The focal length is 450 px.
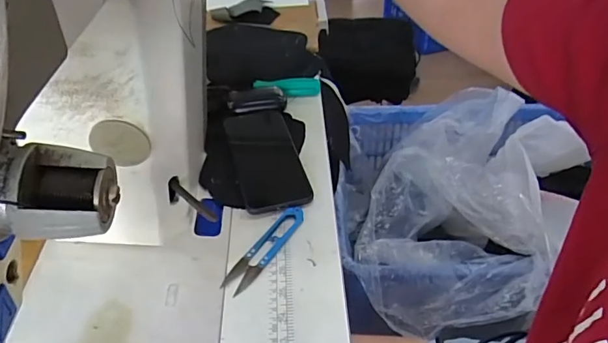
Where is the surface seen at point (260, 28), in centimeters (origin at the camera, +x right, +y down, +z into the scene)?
(-8.0, -26.1, 82.9)

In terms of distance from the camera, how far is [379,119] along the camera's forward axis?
98.0cm

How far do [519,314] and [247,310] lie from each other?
0.352m

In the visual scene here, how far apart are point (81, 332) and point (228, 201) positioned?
19.7 cm

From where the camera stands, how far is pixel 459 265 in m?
0.656

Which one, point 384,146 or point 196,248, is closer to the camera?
point 196,248

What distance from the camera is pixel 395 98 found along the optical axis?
4.859 ft

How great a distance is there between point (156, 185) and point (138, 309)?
4.48 inches

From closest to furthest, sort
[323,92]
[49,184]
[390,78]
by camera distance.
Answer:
[49,184], [323,92], [390,78]

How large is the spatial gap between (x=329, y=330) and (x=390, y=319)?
19.1 centimetres

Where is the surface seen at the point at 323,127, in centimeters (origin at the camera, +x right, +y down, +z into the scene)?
(2.8, -6.1, 63.2)

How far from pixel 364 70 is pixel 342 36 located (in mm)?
256

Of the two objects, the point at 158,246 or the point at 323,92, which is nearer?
the point at 158,246

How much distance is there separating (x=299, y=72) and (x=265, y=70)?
55 millimetres

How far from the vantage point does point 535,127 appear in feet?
2.532

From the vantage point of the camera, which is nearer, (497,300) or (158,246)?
(158,246)

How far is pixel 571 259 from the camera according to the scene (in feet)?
1.036

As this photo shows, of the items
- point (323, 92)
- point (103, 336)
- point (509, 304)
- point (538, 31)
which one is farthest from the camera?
point (323, 92)

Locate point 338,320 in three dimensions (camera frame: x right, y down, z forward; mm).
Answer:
(32, 137, 419)

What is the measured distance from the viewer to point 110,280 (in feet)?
1.402

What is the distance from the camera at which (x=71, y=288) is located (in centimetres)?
41.4

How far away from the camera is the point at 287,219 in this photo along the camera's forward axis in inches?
19.53

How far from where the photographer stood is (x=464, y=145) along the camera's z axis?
0.864m
